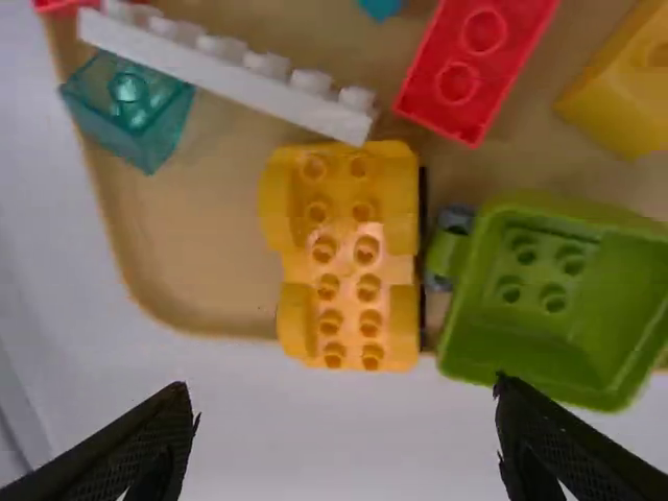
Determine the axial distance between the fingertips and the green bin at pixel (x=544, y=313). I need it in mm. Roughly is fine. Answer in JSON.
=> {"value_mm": 49}
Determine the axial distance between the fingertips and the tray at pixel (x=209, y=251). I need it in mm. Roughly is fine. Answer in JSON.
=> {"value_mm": 102}
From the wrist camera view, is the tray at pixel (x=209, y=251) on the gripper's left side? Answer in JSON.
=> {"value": true}
